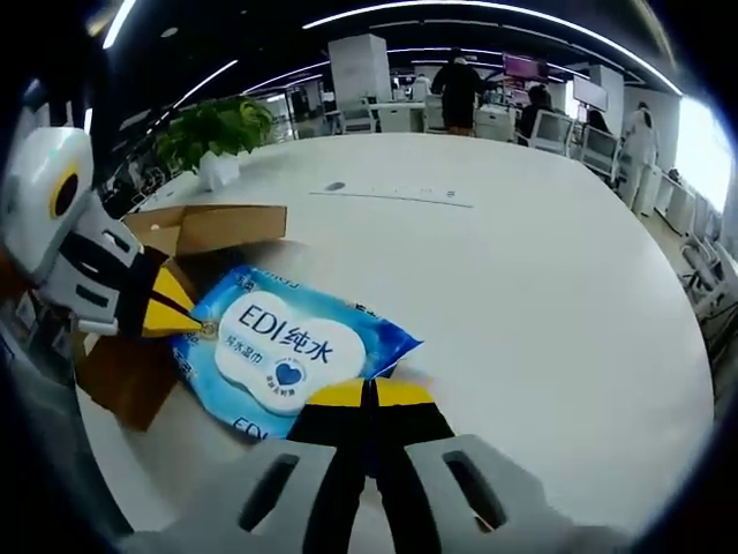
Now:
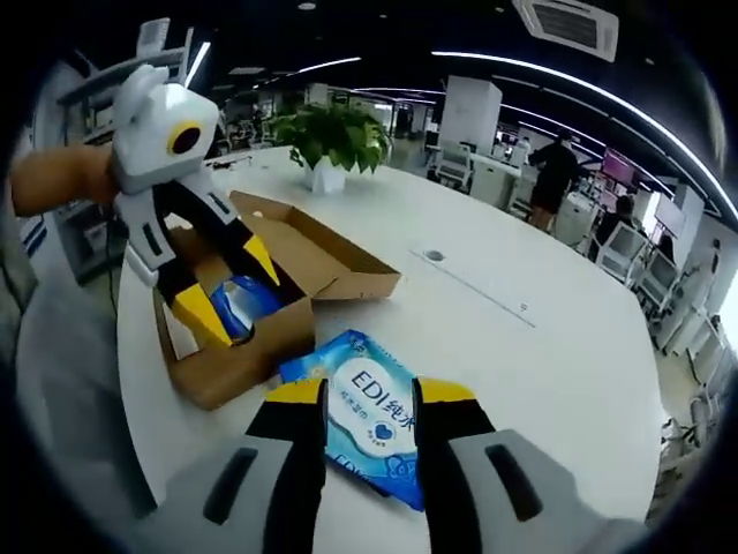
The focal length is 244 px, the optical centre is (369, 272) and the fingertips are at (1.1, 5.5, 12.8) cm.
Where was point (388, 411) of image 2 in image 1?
[288, 344]
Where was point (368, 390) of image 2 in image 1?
[259, 325]
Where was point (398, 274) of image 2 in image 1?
[281, 208]
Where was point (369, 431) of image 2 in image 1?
[268, 377]
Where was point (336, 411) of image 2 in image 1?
[225, 364]
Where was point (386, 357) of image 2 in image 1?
[277, 282]
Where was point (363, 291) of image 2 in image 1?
[245, 236]
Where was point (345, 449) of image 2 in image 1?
[244, 409]
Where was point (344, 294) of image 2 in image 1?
[217, 244]
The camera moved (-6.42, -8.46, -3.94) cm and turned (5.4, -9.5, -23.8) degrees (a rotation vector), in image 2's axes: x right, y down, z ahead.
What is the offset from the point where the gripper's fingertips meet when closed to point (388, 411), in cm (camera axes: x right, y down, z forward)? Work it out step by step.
In image 1: (288, 344)
Lens distortion: too large to triangulate
Depth: about 19.3 cm
Right of the camera: about 1.7 cm
Down from the camera: about 12.4 cm
Offset = (right, down, depth) - fingertips = (1.7, 12.4, 19.3) - (1.1, 5.5, 12.8) = (0.6, 6.9, 6.5) cm
Between the fingers? no
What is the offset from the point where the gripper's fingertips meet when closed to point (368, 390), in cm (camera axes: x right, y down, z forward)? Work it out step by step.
In image 1: (259, 325)
Lens distortion: too large to triangulate
Depth: about 20.7 cm
Right of the camera: about -0.1 cm
Down from the camera: about 10.9 cm
Offset = (right, down, depth) - fingertips = (-0.1, 10.9, 20.7) - (1.1, 5.5, 12.8) = (-1.2, 5.4, 7.9) cm
Between the fingers? no
